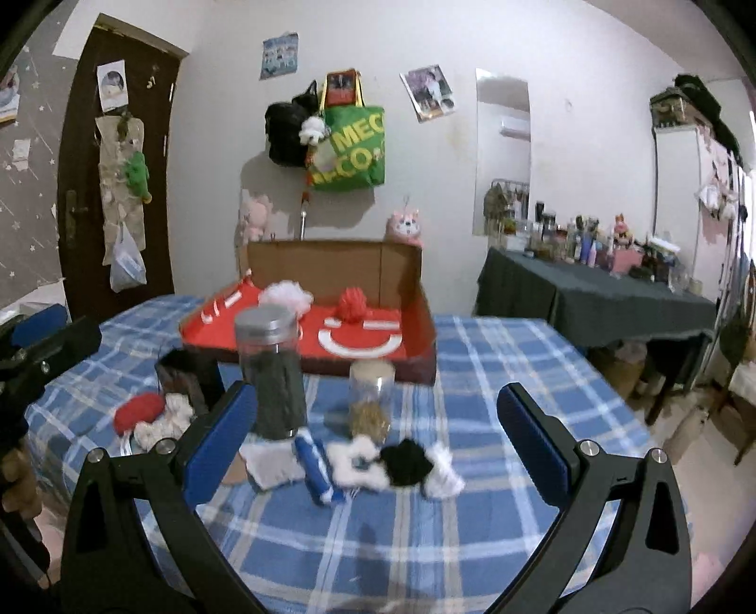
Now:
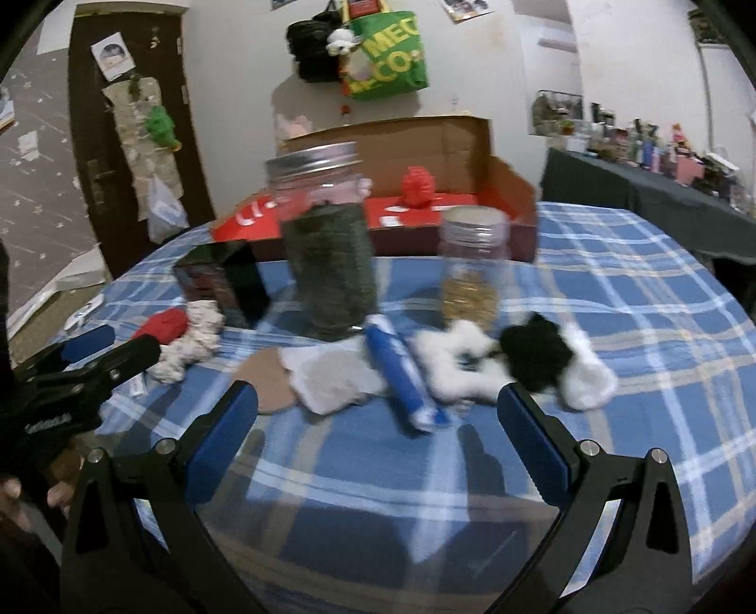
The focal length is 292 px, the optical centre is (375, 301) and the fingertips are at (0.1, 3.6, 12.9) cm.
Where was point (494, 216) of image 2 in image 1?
[386, 374]
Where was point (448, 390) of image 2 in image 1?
[344, 482]
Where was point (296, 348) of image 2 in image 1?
[250, 444]
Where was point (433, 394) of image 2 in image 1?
[335, 483]
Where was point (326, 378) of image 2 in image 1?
[268, 467]
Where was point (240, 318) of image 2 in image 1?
[206, 411]
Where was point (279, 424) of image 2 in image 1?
[237, 492]
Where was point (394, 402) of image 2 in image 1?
[311, 486]
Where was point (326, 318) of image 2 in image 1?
[269, 425]
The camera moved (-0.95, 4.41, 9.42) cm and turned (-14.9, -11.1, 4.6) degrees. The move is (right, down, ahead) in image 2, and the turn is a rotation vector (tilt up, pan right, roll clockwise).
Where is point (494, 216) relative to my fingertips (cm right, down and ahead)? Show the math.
Match in image 1: (386, 374)
Lens distortion: too large to triangulate
Estimated depth: about 15.7 cm
Right of the camera: about 7.0 cm
Down from the camera: about -5.0 cm
Offset = (right, down, depth) - fingertips = (7.0, -5.0, 15.7) - (0.1, 3.6, 12.9) = (6.9, -8.6, 2.8) cm
Is that point where the fingertips would close? no
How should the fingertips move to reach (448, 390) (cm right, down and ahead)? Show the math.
Match in image 1: (344, 482)
Lens distortion: too large to triangulate
Estimated depth: about 13.8 cm
Right of the camera: about 3.6 cm
Down from the camera: about 4.4 cm
Offset = (right, down, depth) - fingertips = (3.6, 4.4, 13.8) - (0.1, 3.6, 12.9) = (3.5, 0.8, 0.9) cm
Is that point where the fingertips would close? maybe
